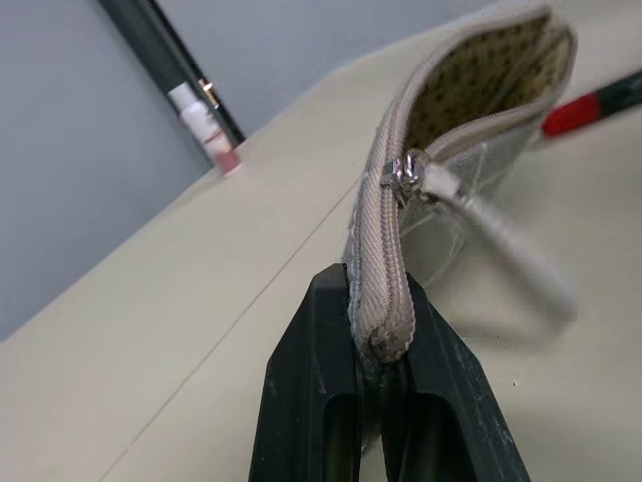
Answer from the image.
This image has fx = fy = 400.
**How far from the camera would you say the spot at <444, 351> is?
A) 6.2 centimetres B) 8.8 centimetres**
A

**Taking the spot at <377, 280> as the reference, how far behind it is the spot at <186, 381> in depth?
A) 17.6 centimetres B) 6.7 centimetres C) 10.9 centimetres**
A

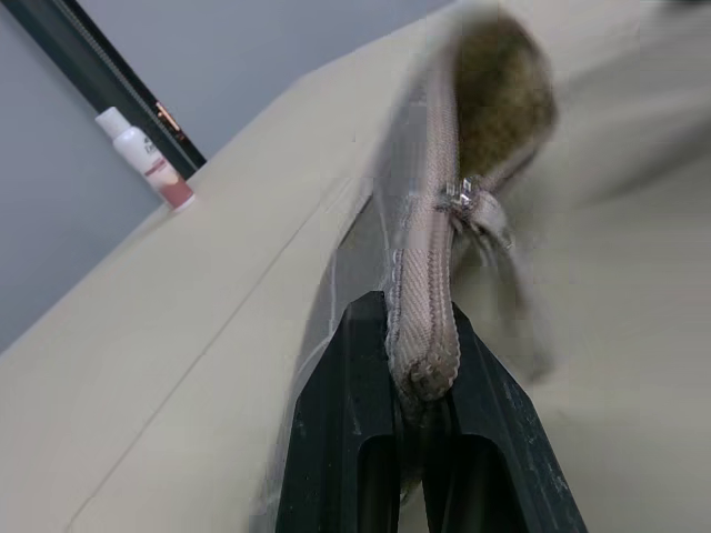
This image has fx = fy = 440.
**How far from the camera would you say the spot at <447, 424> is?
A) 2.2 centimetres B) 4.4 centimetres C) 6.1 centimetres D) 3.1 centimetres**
C

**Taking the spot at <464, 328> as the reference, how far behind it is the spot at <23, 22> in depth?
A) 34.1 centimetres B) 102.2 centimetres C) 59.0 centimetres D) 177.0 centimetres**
C

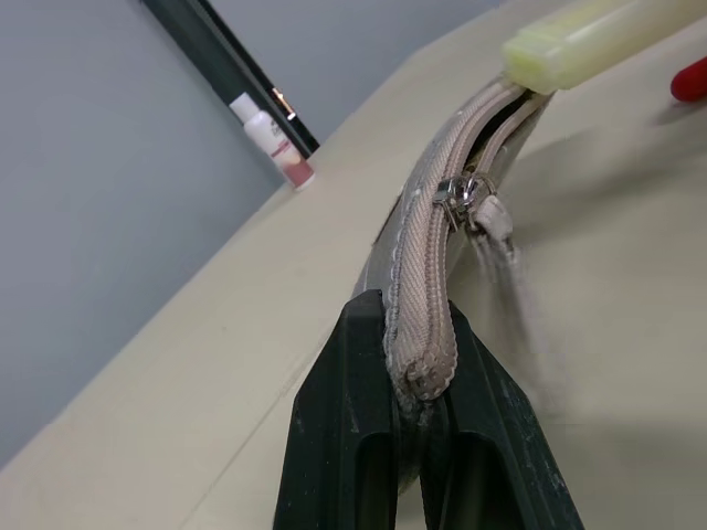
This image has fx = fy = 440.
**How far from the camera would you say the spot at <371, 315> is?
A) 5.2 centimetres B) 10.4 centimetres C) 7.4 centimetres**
C

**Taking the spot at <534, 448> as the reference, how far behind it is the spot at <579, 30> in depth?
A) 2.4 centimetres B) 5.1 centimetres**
B

